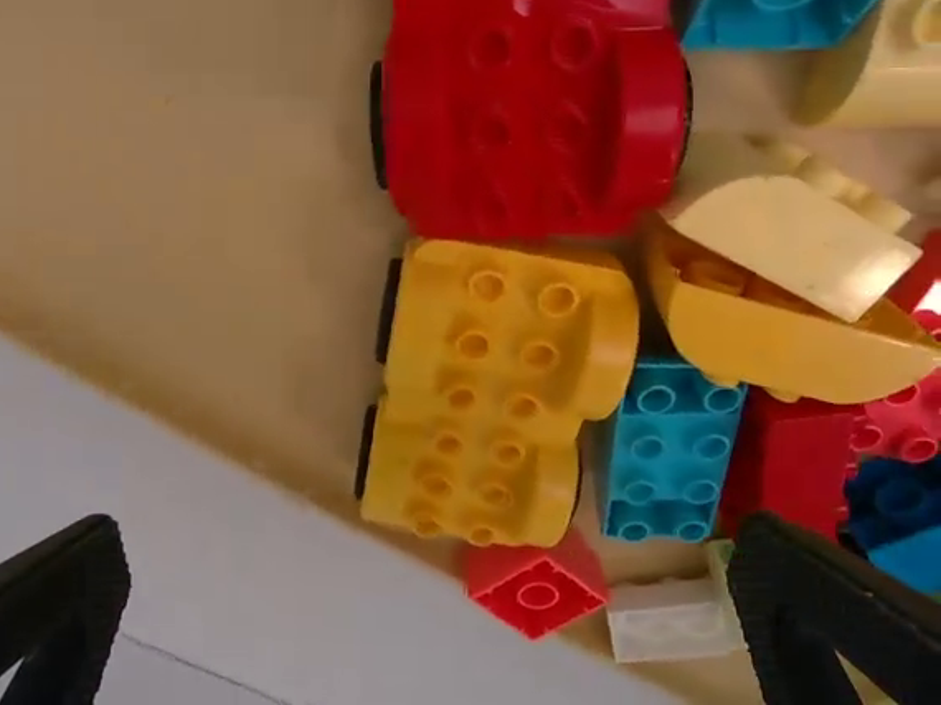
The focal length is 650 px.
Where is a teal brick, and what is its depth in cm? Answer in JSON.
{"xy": [674, 456], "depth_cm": 17.4}
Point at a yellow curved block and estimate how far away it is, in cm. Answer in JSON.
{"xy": [793, 334], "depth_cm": 14.3}
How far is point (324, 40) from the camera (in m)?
0.146
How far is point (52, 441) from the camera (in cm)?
21.8
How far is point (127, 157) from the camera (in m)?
0.162
